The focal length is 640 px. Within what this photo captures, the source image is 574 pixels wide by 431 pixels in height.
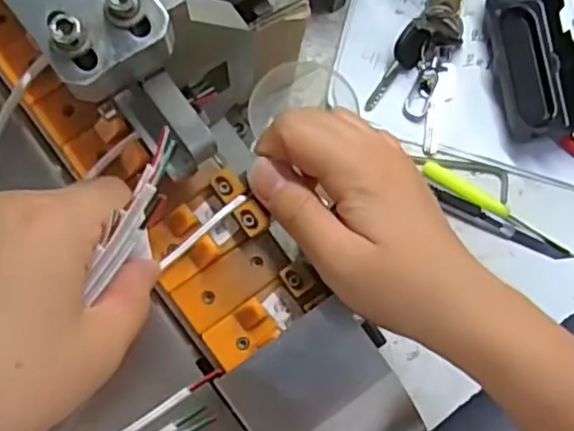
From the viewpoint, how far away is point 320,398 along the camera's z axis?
0.852ft

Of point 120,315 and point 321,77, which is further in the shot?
point 321,77

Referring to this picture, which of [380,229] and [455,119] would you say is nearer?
[380,229]

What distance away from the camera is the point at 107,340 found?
21.7cm

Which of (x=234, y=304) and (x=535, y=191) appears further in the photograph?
(x=535, y=191)

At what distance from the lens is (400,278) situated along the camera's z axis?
24.9cm

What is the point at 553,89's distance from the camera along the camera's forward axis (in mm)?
432

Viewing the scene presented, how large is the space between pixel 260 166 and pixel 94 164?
73mm

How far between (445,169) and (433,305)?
0.634 feet

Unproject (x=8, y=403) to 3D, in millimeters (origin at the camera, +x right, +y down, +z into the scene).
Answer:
(-78, 53, 184)

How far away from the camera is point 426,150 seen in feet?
1.41

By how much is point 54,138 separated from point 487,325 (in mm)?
201

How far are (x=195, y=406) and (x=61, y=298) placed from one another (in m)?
0.10

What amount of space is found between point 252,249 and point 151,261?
0.04 meters

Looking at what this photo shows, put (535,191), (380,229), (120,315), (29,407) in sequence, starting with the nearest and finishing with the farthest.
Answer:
1. (29,407)
2. (120,315)
3. (380,229)
4. (535,191)

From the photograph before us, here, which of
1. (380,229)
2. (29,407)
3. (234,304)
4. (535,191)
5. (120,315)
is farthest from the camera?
(535,191)

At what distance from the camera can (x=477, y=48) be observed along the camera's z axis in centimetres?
44.2

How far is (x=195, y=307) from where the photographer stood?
0.913ft

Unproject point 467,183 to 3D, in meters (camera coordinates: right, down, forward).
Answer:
(0.122, -0.021, 0.422)

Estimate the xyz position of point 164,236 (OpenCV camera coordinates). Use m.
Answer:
(-0.053, 0.010, 0.281)

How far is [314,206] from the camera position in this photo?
260mm

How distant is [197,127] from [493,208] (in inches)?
9.48

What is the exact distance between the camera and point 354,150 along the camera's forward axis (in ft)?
0.85
